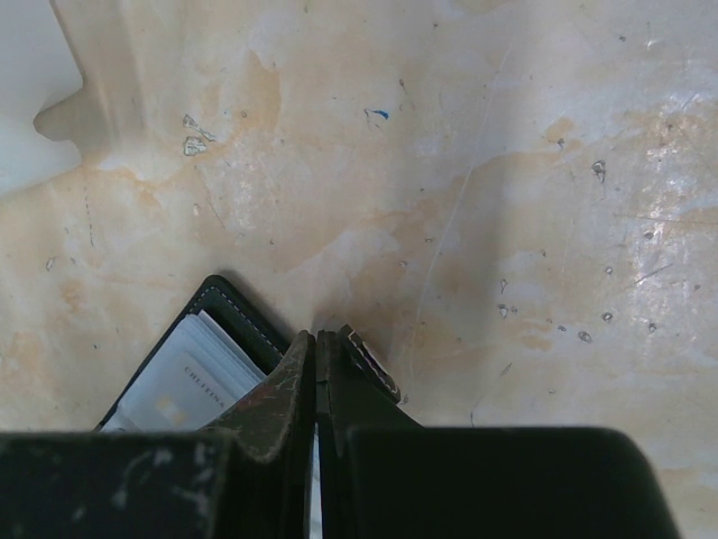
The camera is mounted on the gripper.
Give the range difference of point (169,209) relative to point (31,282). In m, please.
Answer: -0.033 meters
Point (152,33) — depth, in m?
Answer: 0.137 meters
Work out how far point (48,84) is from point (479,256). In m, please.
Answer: 0.133 meters
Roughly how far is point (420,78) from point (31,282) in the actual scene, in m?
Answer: 0.170 meters
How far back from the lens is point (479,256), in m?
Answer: 0.130 meters
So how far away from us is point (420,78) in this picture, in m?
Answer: 0.120 meters
